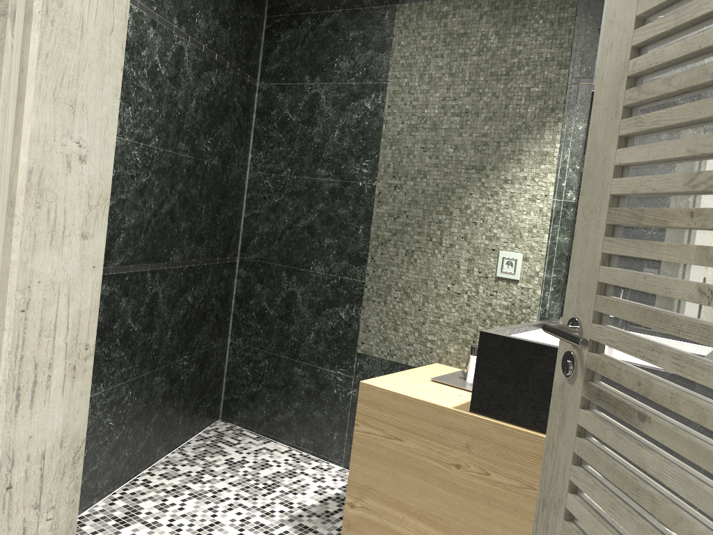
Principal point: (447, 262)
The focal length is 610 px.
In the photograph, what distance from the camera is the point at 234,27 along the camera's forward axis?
345cm

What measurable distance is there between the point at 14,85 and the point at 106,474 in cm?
266

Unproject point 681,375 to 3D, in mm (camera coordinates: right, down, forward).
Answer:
(412, 199, 1073)

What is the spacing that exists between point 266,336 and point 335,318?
0.57m

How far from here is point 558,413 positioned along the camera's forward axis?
1481 millimetres

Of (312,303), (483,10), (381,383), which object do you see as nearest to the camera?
(381,383)

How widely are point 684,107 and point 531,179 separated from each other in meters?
1.78

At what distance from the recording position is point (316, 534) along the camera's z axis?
8.91ft

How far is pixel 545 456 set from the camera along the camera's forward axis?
4.98ft

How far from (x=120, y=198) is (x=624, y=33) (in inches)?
86.3

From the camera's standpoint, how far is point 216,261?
363 centimetres

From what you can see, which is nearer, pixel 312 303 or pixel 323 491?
pixel 323 491

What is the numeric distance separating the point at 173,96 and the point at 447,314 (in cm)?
170

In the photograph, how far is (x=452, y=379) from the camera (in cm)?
286

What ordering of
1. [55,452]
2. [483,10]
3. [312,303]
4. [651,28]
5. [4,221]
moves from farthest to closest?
[312,303] > [483,10] > [651,28] > [55,452] > [4,221]

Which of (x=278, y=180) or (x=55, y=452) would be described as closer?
(x=55, y=452)

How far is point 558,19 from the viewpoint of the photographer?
9.43 ft

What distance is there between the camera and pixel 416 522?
96.9 inches

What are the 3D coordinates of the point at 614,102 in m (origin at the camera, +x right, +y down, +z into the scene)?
(0.38, -0.37, 1.39)

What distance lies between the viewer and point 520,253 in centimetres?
295

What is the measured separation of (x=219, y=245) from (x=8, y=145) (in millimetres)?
3127

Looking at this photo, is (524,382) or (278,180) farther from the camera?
(278,180)

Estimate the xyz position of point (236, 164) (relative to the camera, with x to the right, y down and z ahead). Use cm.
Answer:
(-129, -60, 372)
